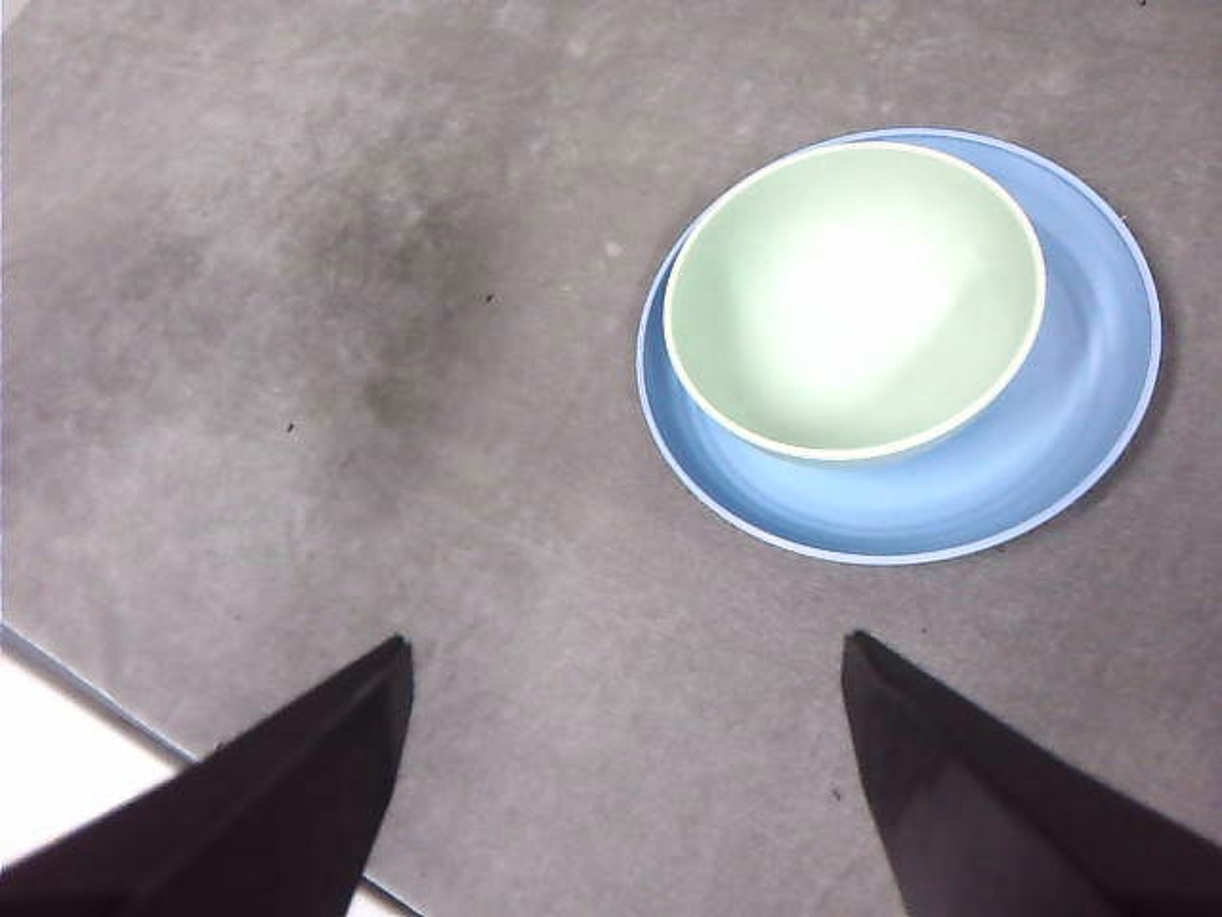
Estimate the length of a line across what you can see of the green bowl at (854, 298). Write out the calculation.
Physical size ≈ 13.7 cm
Edges: (665, 300), (1043, 300)
Size in pixels = 1043 - 665 = 378 px
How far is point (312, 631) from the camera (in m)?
0.392
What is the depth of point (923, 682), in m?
0.104
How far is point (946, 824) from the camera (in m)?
0.091
